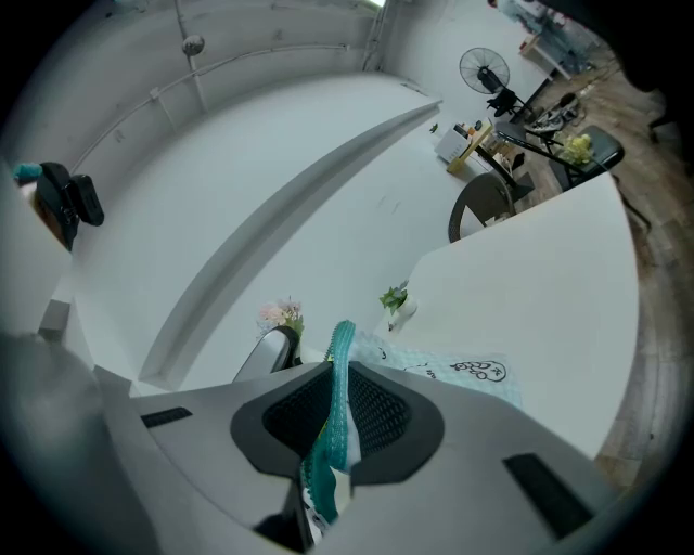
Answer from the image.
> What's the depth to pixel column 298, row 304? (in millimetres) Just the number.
527
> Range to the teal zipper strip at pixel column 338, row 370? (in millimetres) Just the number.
107
